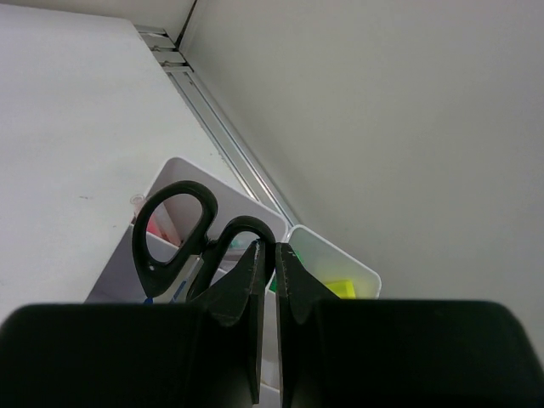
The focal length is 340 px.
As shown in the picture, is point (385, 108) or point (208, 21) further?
point (208, 21)

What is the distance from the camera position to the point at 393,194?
43.9 centimetres

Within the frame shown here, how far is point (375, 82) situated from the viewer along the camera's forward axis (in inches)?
15.98

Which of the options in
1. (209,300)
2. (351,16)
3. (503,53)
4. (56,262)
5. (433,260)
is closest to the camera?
(209,300)

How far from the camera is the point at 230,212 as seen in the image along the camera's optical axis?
23.7 cm

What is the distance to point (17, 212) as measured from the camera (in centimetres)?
26.0

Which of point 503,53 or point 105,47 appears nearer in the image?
point 503,53

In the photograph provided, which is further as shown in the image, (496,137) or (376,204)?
(376,204)

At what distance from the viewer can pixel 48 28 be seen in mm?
368

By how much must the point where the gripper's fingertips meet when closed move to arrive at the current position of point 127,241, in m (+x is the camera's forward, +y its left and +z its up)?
(0.047, 0.083, -0.002)

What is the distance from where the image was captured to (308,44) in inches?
17.28

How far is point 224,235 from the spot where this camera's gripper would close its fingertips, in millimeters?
21

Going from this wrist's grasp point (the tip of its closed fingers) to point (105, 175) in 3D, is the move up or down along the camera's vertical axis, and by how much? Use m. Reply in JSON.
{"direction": "up", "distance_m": 0.047}

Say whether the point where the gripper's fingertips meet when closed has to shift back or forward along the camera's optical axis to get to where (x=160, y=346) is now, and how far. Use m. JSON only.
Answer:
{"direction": "back", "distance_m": 0.112}

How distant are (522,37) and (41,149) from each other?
1.506 feet

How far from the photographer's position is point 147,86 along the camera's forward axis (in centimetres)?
41.3

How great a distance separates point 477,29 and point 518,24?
34 mm

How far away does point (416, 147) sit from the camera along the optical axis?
404 millimetres

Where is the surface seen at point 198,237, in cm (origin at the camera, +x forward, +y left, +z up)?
(15.6, 3.3, -1.6)

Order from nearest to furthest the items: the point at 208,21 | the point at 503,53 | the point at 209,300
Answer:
the point at 209,300, the point at 503,53, the point at 208,21

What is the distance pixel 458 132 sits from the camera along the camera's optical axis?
372 millimetres

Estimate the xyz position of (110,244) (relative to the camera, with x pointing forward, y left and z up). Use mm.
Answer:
(291, 139, -36)

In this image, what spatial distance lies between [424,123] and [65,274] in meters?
0.394

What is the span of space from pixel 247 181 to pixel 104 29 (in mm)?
265

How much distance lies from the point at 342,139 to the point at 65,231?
341 millimetres

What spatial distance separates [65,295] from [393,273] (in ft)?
1.314

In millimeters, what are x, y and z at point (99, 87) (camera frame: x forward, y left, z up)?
(370, 189, 129)
